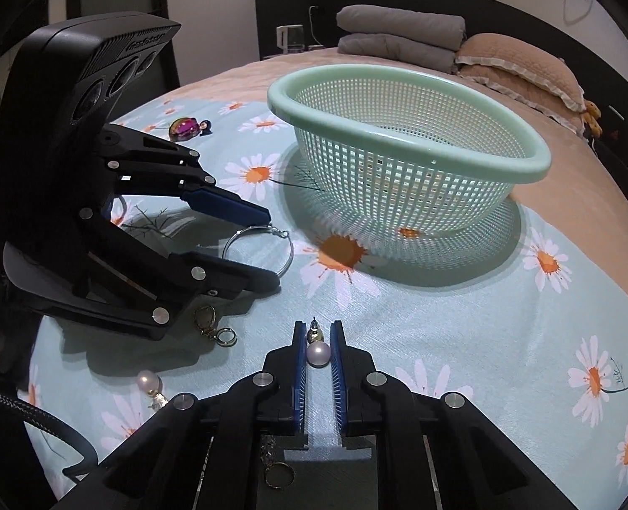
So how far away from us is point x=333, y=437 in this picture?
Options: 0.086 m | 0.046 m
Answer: 0.086 m
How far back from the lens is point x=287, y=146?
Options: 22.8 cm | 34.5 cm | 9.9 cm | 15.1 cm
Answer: 22.8 cm
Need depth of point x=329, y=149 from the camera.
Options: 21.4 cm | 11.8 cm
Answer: 11.8 cm
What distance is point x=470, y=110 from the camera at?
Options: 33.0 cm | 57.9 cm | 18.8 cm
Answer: 18.8 cm
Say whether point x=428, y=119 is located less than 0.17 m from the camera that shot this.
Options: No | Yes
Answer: No
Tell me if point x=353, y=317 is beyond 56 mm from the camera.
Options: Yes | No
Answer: Yes
